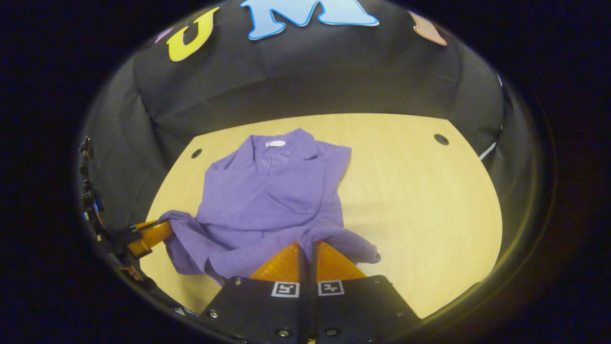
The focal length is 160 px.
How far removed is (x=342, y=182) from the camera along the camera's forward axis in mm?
313

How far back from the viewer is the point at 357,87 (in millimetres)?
391

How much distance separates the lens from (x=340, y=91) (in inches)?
16.30

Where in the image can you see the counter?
(441, 139)

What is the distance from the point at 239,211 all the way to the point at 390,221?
11.32 inches

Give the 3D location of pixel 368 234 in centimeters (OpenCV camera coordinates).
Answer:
(10.7, 11.5, 23.1)

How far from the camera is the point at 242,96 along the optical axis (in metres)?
0.450

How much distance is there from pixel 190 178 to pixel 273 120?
1.285ft

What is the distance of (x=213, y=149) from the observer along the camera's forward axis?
49.7 centimetres

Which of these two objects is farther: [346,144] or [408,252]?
[346,144]

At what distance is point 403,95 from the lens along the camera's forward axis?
375 millimetres

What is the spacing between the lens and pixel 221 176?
14.80 inches

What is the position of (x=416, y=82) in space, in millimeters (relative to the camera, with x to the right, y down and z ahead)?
(362, -348, 314)

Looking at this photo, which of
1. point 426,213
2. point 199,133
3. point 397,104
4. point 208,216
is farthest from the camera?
point 199,133

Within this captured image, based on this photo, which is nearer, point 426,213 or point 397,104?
point 426,213

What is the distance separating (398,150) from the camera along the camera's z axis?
0.344m

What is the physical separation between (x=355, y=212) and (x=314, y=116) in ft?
1.333

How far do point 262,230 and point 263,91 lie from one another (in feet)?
1.568
